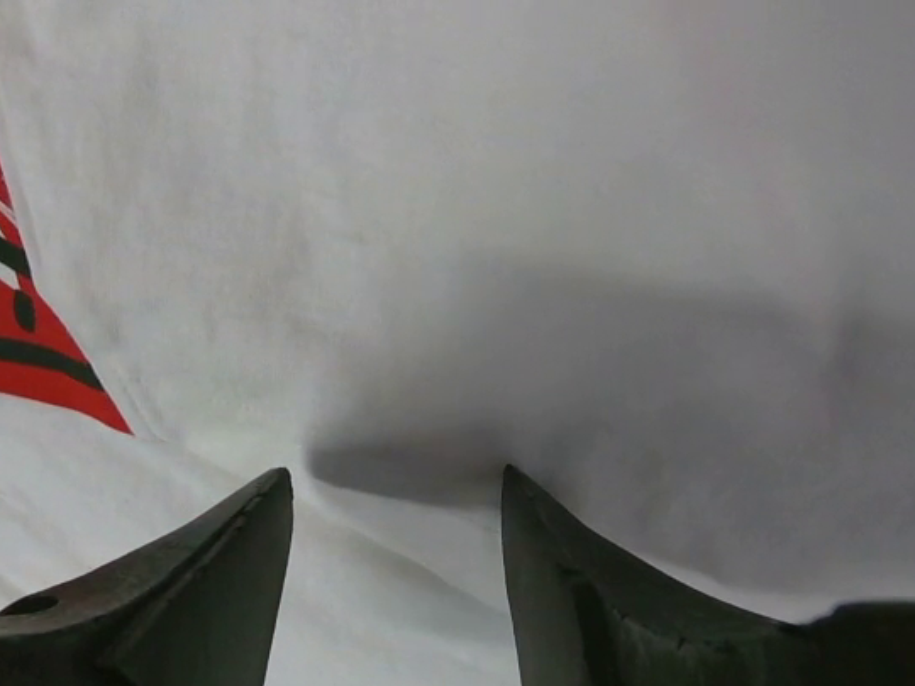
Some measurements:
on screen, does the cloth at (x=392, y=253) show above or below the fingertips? above
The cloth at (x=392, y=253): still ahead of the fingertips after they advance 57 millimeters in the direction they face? no
